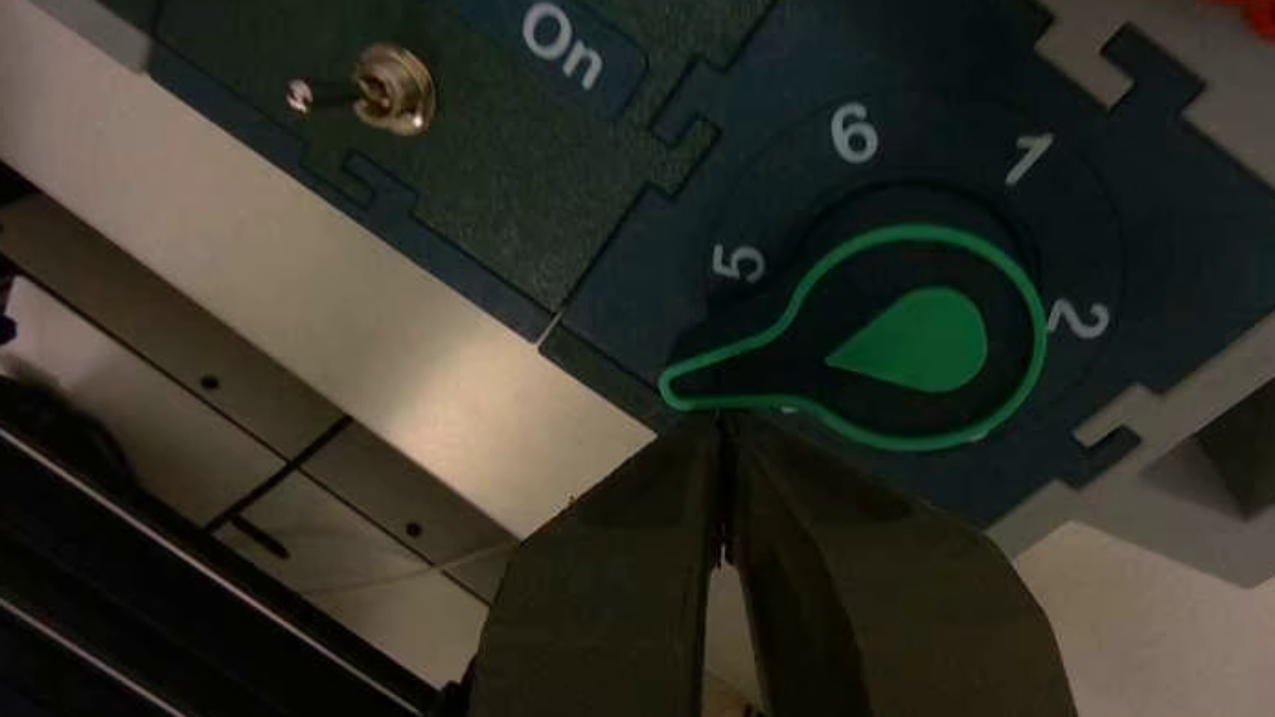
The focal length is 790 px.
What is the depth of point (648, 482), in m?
0.103
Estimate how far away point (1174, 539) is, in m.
0.155
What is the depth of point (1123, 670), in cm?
28.2
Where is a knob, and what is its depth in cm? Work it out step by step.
Location: (893, 342)
Edge pixels: (699, 326), (1045, 336)
Size in the image = √((1045 − 699)² + (336 − 326)²) = 346 px
Physical size ≈ 5.8 cm
Depth = focal length × physical size ÷ size in the image = 790 × 5.8 ÷ 346 = 13.2 cm
